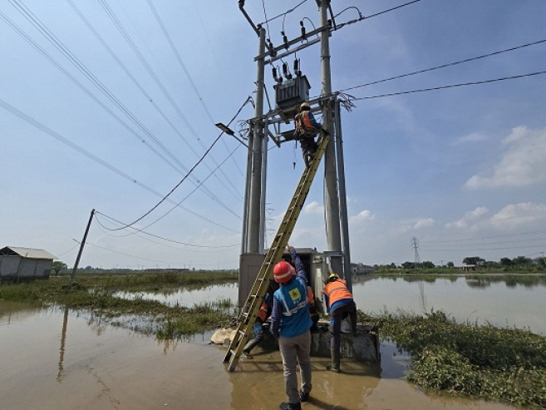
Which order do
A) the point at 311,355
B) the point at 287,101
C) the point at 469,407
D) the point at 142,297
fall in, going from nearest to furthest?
the point at 469,407
the point at 311,355
the point at 287,101
the point at 142,297

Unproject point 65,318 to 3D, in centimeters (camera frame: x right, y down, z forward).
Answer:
(-823, 452, 1125)

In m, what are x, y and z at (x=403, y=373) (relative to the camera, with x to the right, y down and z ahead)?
(2.53, 3.25, 5.21)

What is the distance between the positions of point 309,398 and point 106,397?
3.10m

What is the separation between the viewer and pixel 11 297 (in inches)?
660

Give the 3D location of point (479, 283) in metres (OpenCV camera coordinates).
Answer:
(26.19, 9.89, 33.90)

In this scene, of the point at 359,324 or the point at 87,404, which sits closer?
the point at 87,404

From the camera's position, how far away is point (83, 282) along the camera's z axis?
3134cm

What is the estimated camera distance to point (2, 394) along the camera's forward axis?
14.7ft

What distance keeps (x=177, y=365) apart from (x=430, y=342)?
5.58 metres

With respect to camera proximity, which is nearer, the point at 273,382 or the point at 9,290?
the point at 273,382

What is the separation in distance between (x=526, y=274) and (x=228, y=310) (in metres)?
61.1

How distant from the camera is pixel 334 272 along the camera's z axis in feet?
22.9

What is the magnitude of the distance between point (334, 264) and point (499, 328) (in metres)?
6.90

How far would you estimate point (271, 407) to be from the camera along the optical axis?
12.9 ft

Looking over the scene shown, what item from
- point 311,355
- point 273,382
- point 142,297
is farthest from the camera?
point 142,297

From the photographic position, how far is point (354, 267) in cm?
6977

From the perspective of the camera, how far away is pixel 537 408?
368cm

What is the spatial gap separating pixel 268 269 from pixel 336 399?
104 inches

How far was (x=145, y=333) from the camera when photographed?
8756 millimetres

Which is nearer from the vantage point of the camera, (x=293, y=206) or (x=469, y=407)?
(x=469, y=407)

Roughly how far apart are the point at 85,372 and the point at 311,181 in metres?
6.28

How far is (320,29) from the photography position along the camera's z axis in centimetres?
910
